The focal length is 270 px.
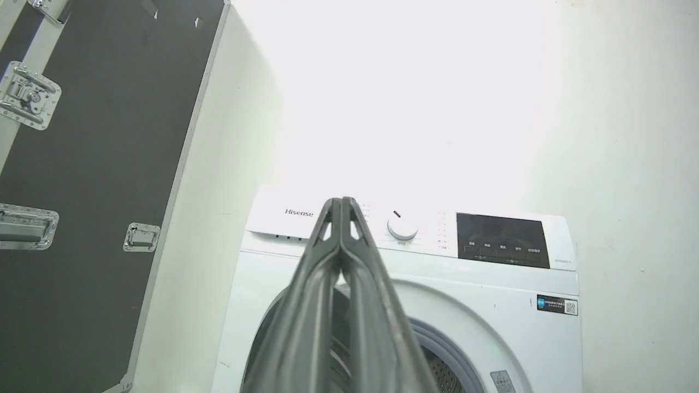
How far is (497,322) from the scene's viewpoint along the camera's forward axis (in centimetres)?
41.5

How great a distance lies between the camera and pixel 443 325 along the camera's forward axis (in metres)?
0.437

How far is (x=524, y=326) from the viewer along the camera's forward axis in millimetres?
401

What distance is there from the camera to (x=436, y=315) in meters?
0.438

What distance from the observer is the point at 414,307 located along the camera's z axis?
43.9cm

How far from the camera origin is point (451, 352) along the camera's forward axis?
0.433 metres

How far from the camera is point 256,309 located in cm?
45.7

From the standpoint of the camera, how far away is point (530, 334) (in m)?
0.399
